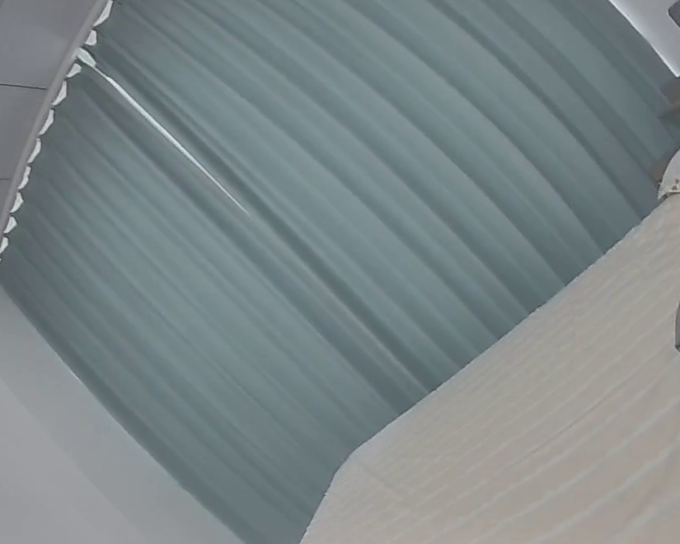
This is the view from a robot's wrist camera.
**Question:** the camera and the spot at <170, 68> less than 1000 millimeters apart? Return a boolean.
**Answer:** false

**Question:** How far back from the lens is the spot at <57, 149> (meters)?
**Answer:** 2.295 meters

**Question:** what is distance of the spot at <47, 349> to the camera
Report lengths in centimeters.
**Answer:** 253.5 centimeters

